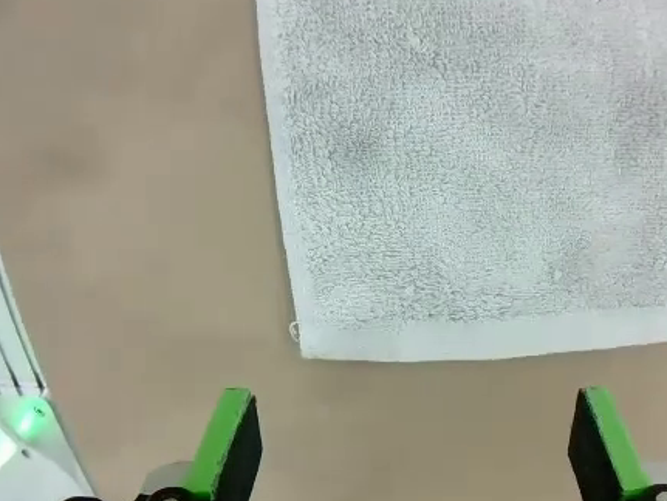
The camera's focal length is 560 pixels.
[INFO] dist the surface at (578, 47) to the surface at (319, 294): 13.1 centimeters.
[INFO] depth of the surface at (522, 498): 24.9 centimeters.
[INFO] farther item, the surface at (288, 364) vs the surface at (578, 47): The surface at (288, 364).
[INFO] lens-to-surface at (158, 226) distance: 21.1 centimeters.
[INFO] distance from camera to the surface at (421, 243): 20.2 centimeters.
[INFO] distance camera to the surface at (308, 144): 19.3 centimeters.
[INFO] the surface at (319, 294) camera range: 21.5 centimeters.
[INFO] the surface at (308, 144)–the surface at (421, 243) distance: 5.4 centimeters.
